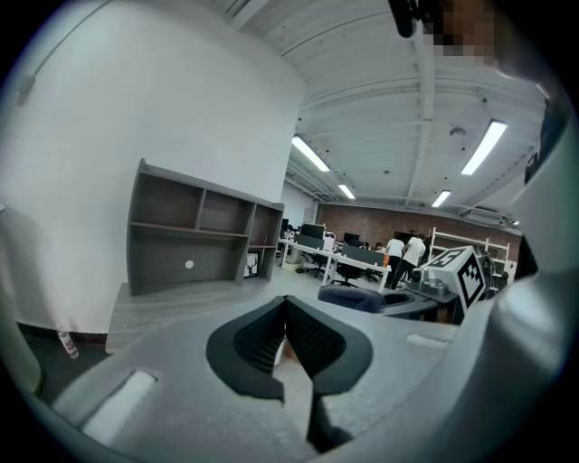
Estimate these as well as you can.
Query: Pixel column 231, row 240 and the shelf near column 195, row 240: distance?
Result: 23.3 cm
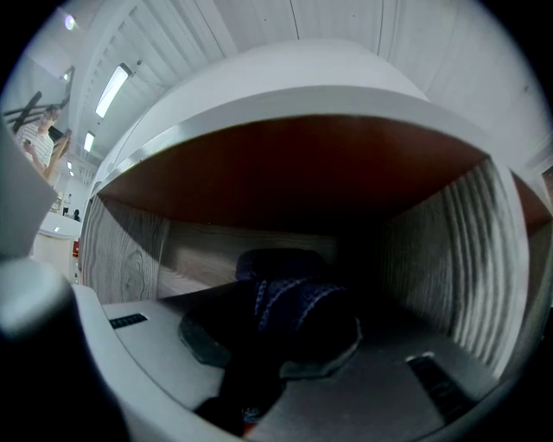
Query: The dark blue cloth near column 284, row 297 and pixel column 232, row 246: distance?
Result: 11.2 cm
